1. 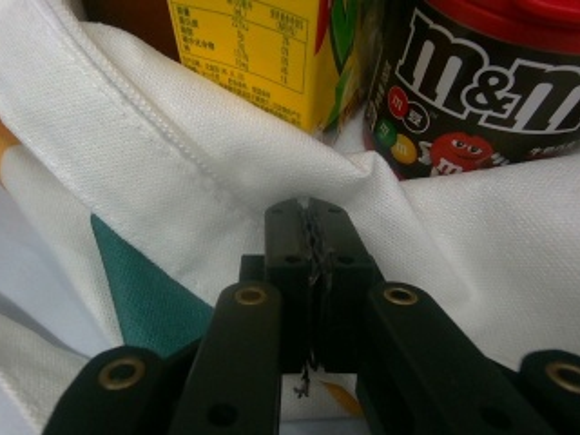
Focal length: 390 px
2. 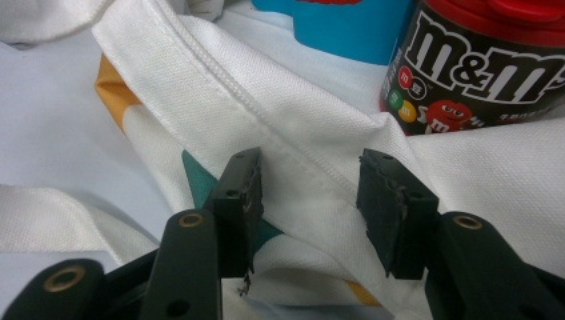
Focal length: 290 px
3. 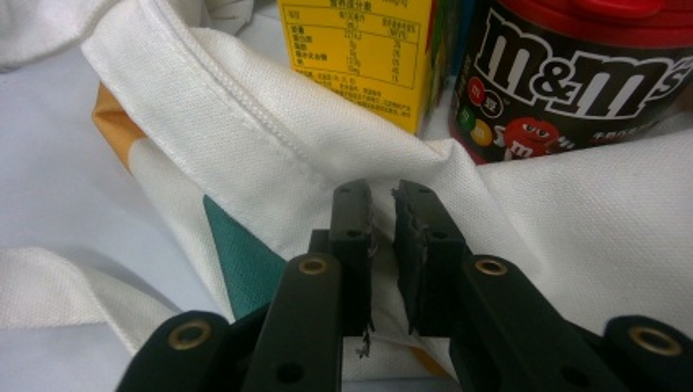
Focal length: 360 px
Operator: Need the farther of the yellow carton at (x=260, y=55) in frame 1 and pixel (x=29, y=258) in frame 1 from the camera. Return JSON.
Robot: {"result": "pixel (x=29, y=258) in frame 1"}
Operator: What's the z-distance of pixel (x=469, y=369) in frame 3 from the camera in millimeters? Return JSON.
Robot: {"result_mm": 64}
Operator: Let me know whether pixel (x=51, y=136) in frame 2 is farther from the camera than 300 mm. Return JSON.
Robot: {"result": false}
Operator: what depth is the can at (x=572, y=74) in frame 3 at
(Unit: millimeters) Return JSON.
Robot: {"result_mm": 89}
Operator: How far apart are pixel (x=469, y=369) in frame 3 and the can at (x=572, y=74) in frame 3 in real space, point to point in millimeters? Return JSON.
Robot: {"result_mm": 76}
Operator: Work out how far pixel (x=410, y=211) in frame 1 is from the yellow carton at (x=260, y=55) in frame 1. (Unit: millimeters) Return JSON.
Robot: {"result_mm": 55}
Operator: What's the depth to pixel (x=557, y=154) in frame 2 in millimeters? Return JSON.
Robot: {"result_mm": 86}
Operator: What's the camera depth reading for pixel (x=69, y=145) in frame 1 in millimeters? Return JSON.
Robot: {"result_mm": 92}
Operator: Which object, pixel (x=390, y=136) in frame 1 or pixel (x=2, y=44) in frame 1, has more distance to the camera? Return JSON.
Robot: {"result": "pixel (x=390, y=136) in frame 1"}
